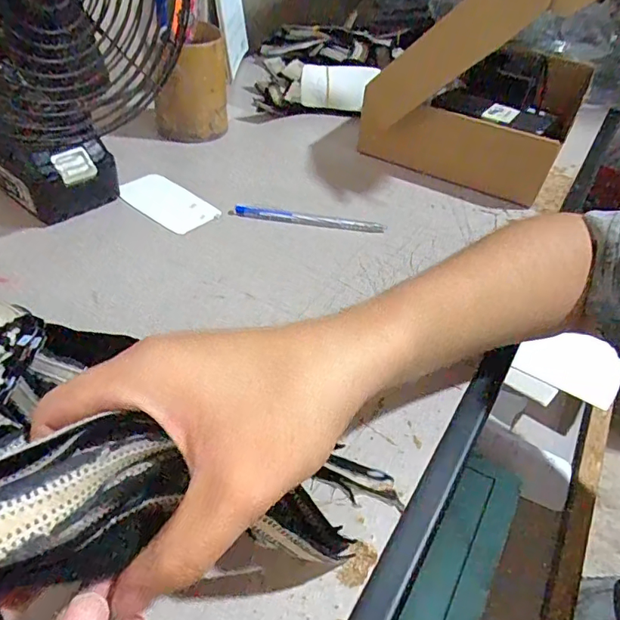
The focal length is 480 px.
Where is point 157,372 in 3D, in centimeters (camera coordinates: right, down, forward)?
(-5.5, 2.2, 17.3)

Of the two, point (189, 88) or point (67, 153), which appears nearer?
point (67, 153)

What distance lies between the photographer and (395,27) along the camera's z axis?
84.1cm

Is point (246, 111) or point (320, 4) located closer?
point (246, 111)

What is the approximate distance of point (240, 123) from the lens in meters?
0.59

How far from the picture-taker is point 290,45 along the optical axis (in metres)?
0.78

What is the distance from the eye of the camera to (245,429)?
0.17 m

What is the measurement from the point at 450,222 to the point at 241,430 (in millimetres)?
374

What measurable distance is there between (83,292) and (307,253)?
178 millimetres

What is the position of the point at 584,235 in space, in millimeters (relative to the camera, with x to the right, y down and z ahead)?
(175, -47, 307)

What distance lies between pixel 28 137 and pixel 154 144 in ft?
0.62

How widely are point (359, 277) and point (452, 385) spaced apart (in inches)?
4.84

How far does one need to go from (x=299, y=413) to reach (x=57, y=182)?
0.33 meters

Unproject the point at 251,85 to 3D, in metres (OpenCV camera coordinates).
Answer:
(-0.085, -0.324, 0.696)

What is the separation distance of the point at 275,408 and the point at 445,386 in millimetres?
184

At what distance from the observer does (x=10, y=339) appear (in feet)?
0.80

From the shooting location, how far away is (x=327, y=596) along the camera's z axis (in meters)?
0.22

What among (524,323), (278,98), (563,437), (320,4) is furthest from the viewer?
(320,4)

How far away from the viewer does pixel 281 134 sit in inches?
22.55

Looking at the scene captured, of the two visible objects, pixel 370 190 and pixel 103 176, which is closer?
pixel 103 176

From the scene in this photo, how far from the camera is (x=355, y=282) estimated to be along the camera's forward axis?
395 mm

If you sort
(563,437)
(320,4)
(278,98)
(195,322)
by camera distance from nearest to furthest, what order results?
(195,322), (563,437), (278,98), (320,4)

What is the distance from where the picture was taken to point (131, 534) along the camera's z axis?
17.3 cm
